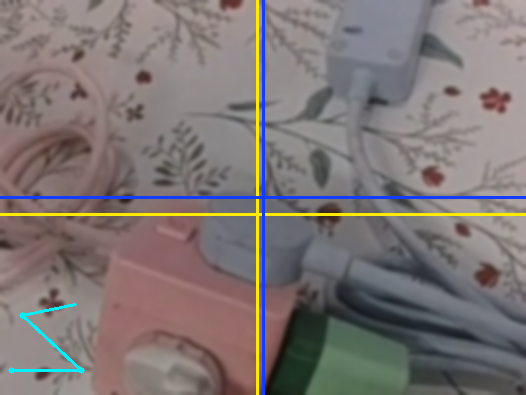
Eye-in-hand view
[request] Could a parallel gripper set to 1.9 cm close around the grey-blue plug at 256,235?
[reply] no
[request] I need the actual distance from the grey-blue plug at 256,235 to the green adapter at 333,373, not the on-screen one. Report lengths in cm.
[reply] 5.2 cm
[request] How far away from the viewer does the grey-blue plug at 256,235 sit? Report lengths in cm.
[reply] 18.4 cm
